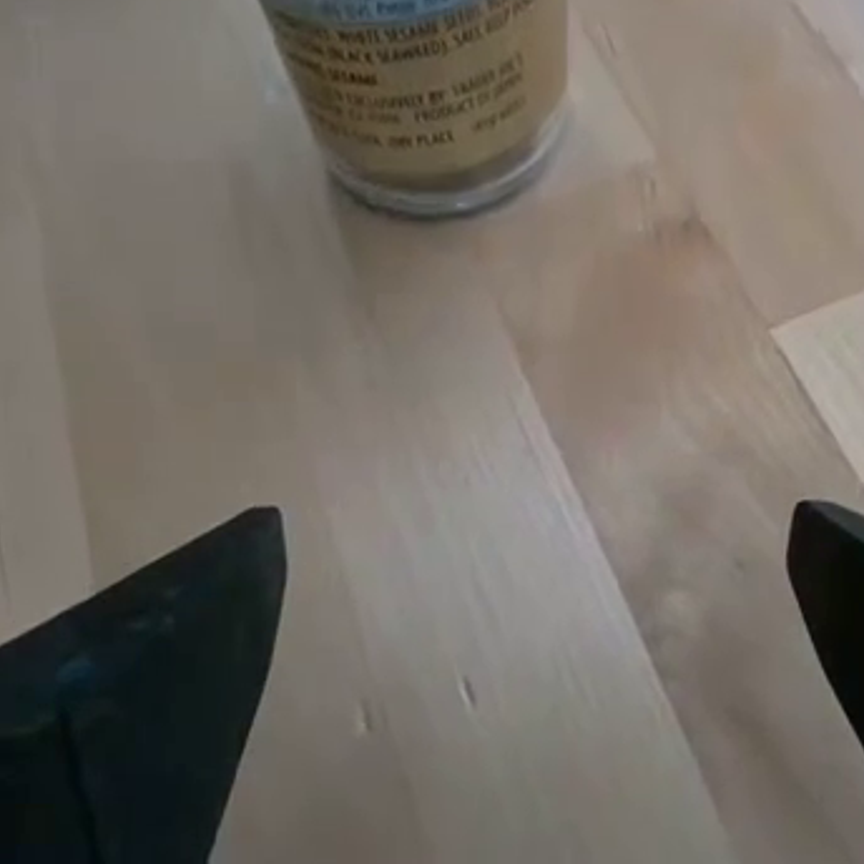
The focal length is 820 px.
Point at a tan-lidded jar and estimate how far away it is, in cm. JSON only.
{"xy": [420, 38], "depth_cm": 14.4}
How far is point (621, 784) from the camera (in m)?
0.133
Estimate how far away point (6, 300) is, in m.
0.190
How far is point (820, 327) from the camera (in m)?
0.163
